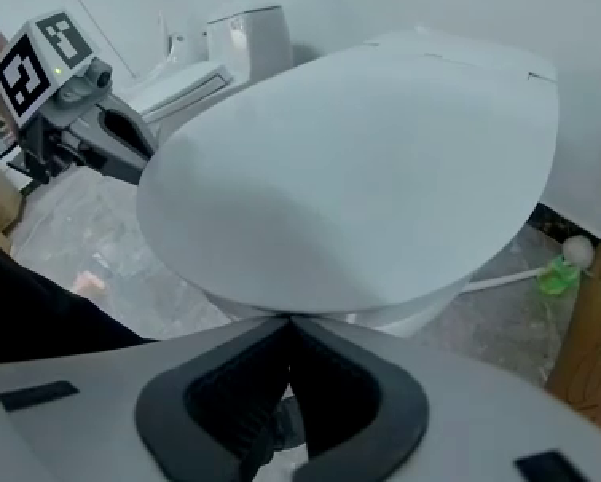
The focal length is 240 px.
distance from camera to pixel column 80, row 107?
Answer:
14.8 centimeters
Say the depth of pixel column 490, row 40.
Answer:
38.5 centimeters
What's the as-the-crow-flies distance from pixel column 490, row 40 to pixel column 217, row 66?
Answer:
83.1 centimeters
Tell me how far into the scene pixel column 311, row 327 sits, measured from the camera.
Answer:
10.2 centimeters
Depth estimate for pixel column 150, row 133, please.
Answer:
22.1 centimeters
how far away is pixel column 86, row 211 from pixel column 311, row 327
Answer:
159.7 centimeters
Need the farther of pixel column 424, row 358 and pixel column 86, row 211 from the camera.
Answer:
pixel column 86, row 211
